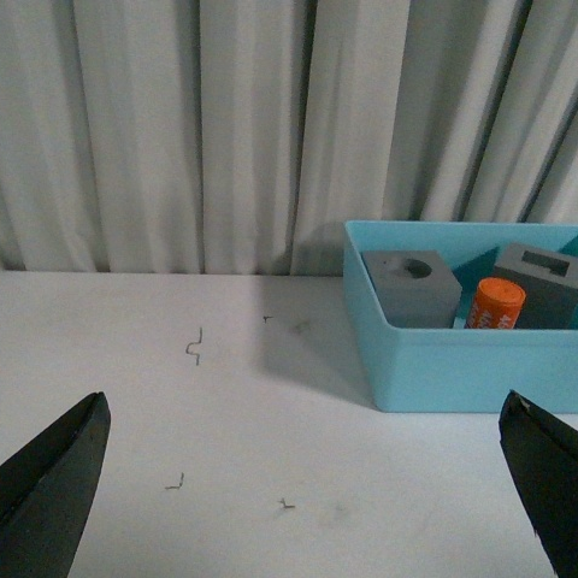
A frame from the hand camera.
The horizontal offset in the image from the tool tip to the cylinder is 0.23 metres to the right.
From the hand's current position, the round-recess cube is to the right.
